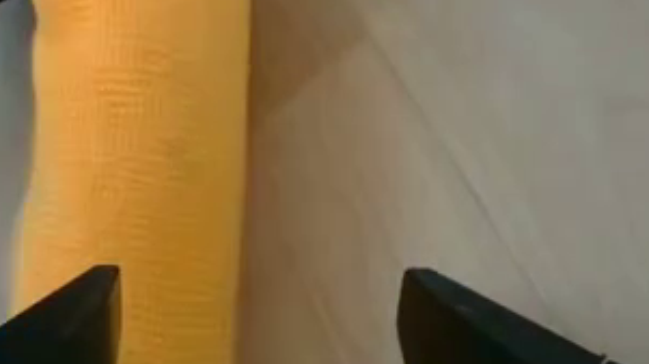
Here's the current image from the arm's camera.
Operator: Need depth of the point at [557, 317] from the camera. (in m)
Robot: The point at [557, 317] appears at a camera distance of 0.138 m.
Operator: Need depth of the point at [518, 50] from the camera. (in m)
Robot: The point at [518, 50] appears at a camera distance of 0.154 m.
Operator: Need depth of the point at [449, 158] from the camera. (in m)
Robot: The point at [449, 158] appears at a camera distance of 0.156 m.
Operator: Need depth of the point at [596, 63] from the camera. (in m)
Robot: The point at [596, 63] appears at a camera distance of 0.146 m.
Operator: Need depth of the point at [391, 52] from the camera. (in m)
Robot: The point at [391, 52] appears at a camera distance of 0.168 m.
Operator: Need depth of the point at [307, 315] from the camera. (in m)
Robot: The point at [307, 315] appears at a camera distance of 0.163 m.
